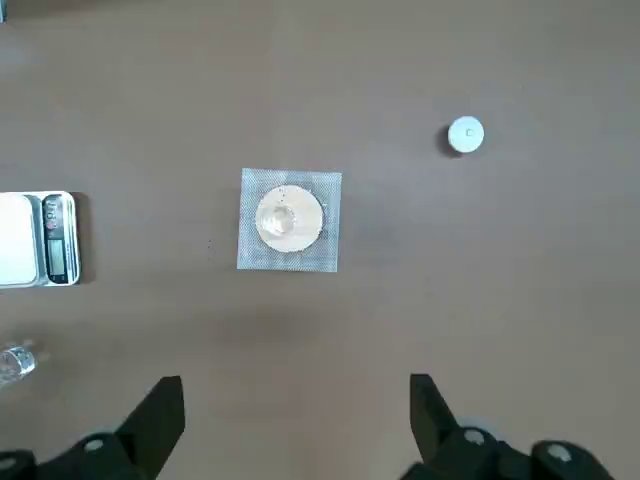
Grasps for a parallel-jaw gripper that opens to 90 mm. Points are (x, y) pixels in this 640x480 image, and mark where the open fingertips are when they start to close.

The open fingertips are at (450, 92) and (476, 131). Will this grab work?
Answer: No

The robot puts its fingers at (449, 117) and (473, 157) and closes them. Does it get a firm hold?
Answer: Yes

